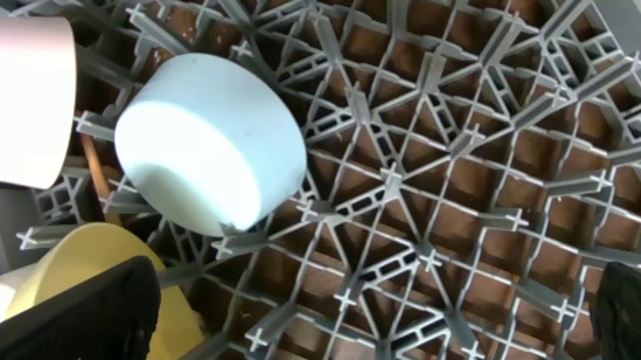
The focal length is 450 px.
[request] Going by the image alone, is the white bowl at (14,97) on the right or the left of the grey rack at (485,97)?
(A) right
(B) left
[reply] (B)
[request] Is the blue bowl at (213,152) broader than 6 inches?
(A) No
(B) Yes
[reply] (A)
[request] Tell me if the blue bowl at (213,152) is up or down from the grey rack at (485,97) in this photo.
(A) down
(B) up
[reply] (A)
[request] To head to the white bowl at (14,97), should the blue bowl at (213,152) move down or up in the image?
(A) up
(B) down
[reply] (A)
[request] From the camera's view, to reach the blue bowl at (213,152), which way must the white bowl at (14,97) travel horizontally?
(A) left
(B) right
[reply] (B)
